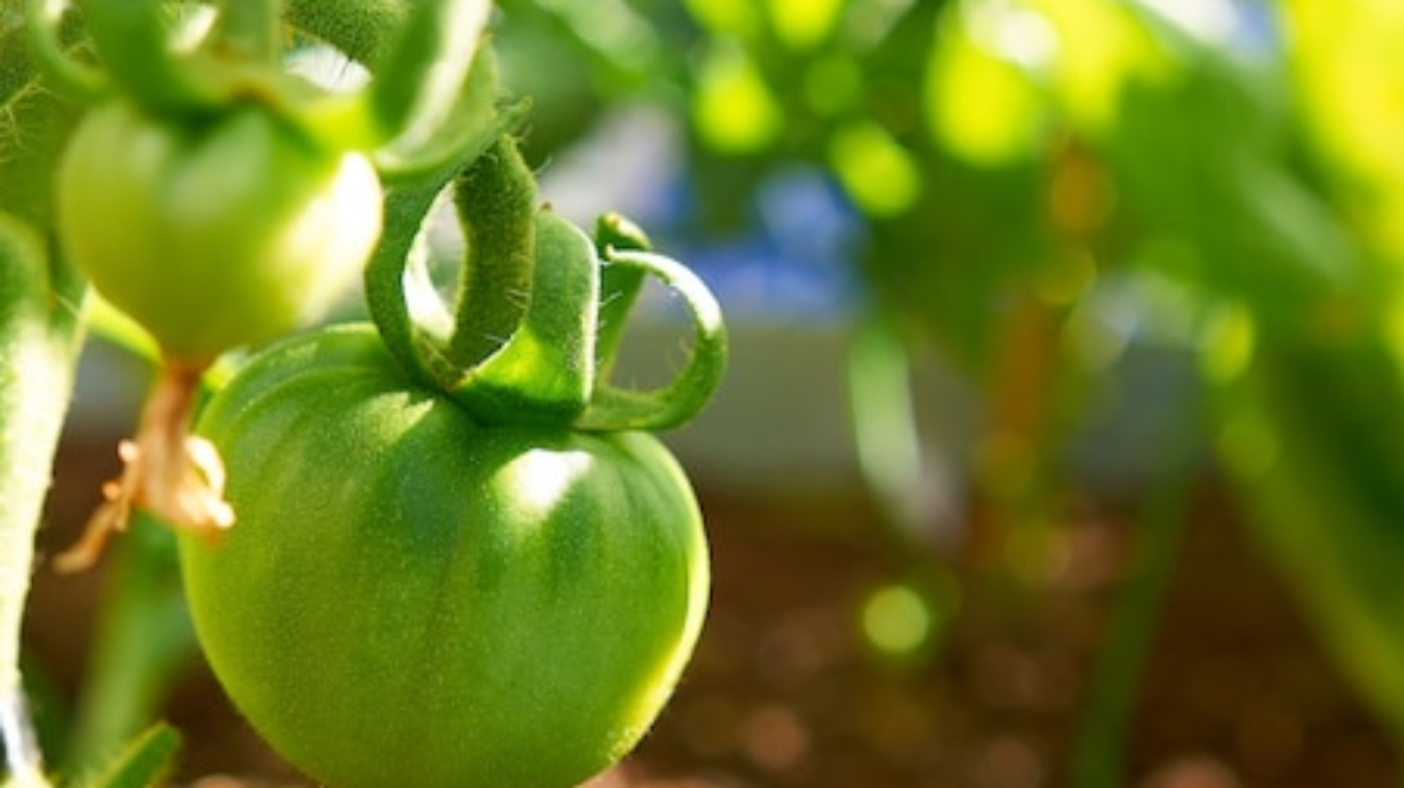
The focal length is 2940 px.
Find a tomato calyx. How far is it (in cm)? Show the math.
Location: (530, 303)
Endpoints: (384, 232), (711, 394)
Span in pixels = √((711 - 384)² + (394 - 232)²) = 365 px
Real span ≈ 3.0 cm
Depth = focal length · real span / span in pixels = 2940 · 3.0 / 365 = 24.2 cm
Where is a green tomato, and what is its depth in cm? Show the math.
Location: (437, 583)
Endpoints: (200, 428), (661, 702)
Span in pixels = √((661 - 200)² + (702 - 428)²) = 536 px
Real span ≈ 4.5 cm
Depth = focal length · real span / span in pixels = 2940 · 4.5 / 536 = 24.7 cm
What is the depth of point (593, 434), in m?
0.25
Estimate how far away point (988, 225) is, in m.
0.55
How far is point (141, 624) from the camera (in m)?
0.45
